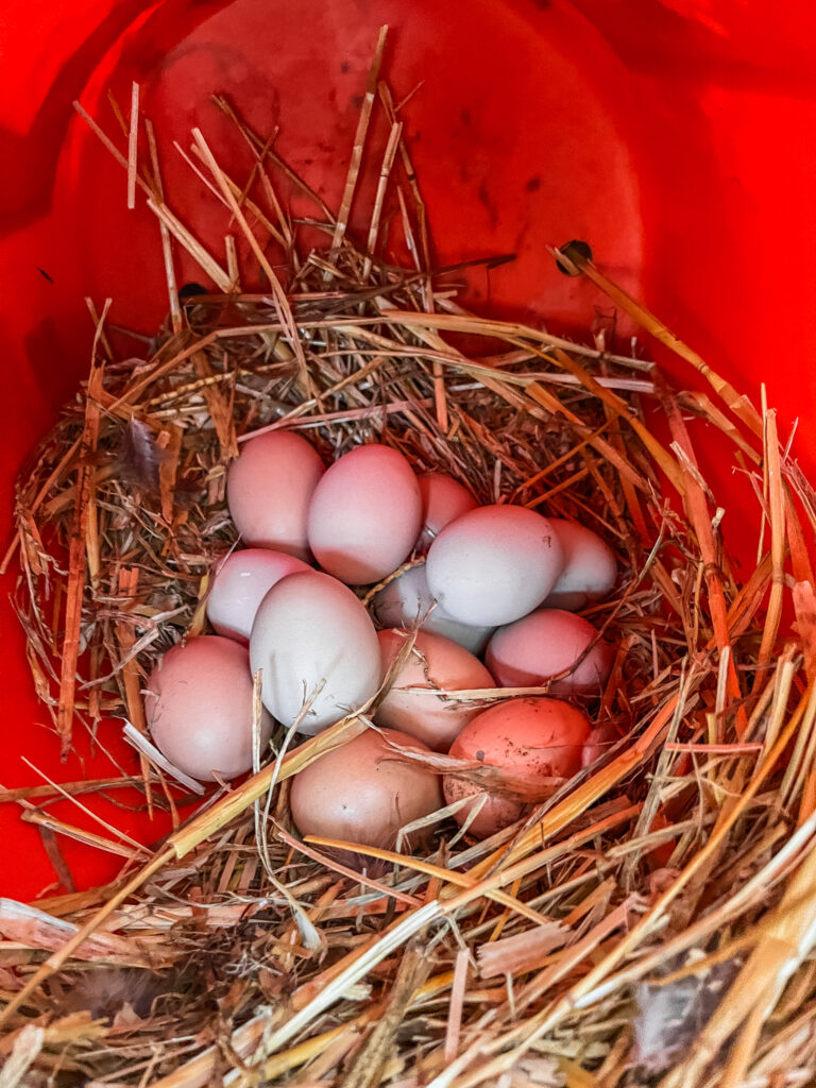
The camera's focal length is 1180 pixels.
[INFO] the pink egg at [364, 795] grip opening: 47 millimetres
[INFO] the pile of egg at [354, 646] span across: 168 millimetres
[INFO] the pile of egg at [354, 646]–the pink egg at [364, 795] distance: 53 millimetres
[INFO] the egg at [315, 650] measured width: 47 millimetres
